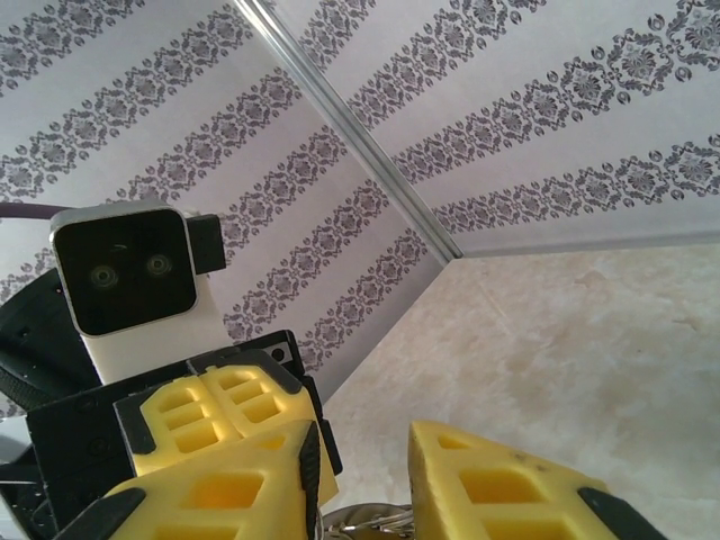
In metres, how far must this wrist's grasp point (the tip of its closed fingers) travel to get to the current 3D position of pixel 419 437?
0.02

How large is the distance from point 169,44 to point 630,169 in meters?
0.74

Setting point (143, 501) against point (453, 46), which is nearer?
point (143, 501)

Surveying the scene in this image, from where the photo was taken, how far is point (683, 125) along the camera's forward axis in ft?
1.46

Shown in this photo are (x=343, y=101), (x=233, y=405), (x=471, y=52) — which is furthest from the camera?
(x=343, y=101)

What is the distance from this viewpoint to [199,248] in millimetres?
171

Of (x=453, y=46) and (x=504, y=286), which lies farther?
(x=504, y=286)

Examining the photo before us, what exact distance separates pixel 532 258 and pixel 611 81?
11.69 inches

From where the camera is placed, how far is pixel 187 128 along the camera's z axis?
30.13 inches

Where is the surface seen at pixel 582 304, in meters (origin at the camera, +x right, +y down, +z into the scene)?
(0.272, 0.036, 0.540)

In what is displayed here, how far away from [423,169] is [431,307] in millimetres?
258

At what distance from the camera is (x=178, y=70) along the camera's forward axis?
2.488 ft

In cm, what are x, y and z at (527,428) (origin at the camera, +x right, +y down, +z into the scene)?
(17.1, 15.7, 45.2)

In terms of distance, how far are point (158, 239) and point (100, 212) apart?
0.02m

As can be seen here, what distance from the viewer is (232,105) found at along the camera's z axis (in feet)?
2.61

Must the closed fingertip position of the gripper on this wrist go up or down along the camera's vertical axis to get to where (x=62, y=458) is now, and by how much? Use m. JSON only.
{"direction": "down", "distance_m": 0.024}

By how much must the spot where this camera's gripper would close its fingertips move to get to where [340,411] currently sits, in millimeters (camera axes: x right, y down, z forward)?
(-34, 195, 652)

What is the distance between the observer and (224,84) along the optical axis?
2.586 feet

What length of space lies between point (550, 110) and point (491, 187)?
0.20 metres

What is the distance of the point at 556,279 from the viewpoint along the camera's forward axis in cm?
61.5

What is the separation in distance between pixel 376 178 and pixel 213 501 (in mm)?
864

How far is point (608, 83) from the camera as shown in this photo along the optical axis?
1.544 ft

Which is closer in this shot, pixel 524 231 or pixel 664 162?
pixel 664 162

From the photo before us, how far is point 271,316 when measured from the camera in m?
0.82

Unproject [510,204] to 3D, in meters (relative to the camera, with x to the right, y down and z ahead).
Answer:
(0.246, -0.116, 0.724)

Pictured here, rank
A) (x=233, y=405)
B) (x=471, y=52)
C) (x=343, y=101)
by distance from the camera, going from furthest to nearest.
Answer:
1. (x=343, y=101)
2. (x=471, y=52)
3. (x=233, y=405)

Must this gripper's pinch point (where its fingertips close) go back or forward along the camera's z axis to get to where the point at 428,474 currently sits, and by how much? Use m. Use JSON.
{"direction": "back", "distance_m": 0.023}
